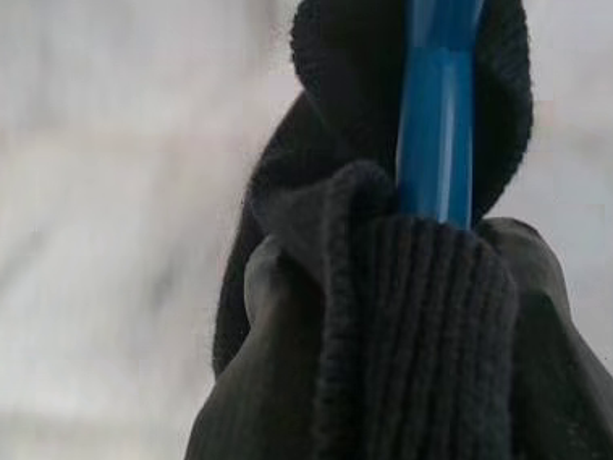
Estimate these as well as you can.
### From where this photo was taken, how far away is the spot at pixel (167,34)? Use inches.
31.2 in

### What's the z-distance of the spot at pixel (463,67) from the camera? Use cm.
8.1 cm

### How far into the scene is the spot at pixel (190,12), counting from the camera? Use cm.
79.5 cm

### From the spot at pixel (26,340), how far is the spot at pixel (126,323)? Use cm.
11.5 cm

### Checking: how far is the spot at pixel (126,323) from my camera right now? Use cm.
69.8 cm

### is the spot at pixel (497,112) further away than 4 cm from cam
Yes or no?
yes

